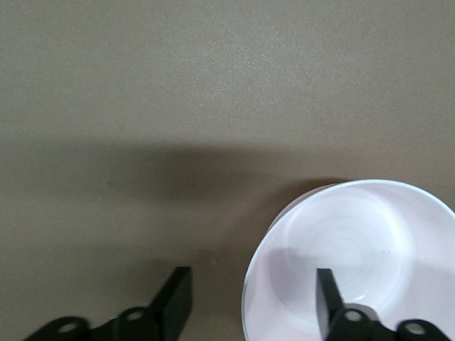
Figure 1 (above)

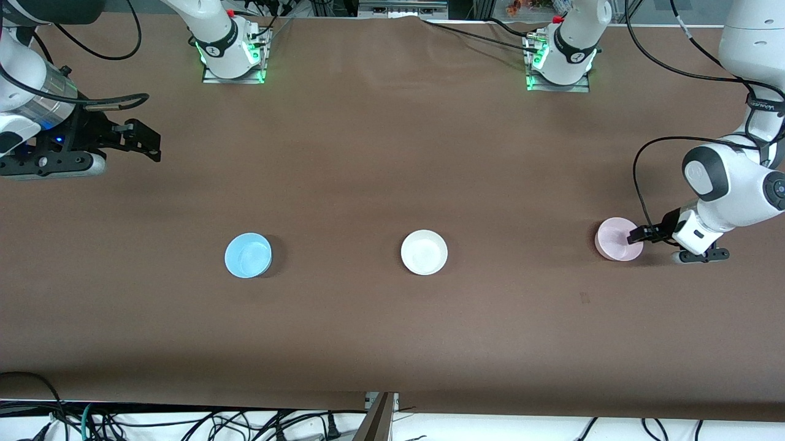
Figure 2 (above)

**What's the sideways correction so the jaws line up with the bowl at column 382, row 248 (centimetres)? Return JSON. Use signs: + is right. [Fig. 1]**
{"right_cm": 8}

